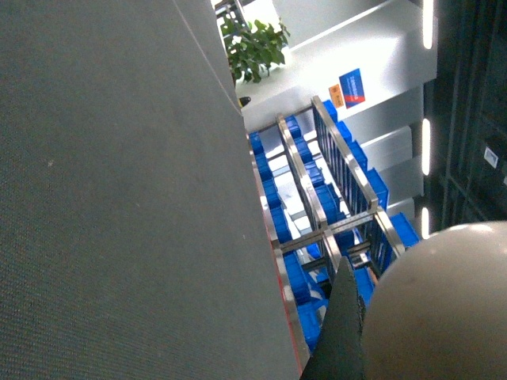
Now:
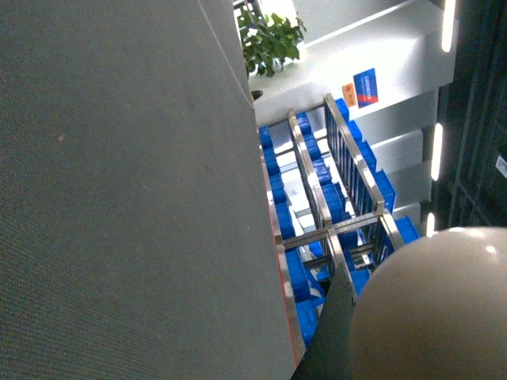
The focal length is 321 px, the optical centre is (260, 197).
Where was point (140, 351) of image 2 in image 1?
[142, 371]
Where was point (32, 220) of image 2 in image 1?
[26, 249]
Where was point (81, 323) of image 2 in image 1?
[81, 348]
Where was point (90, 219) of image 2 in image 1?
[84, 242]
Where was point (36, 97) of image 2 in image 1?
[23, 125]
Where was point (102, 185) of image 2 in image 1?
[94, 207]
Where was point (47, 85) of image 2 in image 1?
[34, 112]
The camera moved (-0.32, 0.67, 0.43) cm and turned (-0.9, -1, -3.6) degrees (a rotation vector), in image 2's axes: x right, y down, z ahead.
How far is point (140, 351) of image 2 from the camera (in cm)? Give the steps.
Same point in image 1: (142, 371)
Lens distortion: small
Corrected for the turn = (142, 371) rotated by (0.9, 1, 3.6) degrees = (139, 356)
Parallax in y = 356 - 351 = 5 px, too small to triangulate
Estimated depth: about 29.4 cm
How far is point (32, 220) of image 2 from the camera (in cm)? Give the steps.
Same point in image 1: (26, 249)
Lens distortion: small
Corrected for the turn = (26, 249) rotated by (0.9, 1, 3.6) degrees = (32, 229)
Parallax in y = 229 - 220 = 9 px, too small to triangulate
Estimated depth: about 22.2 cm
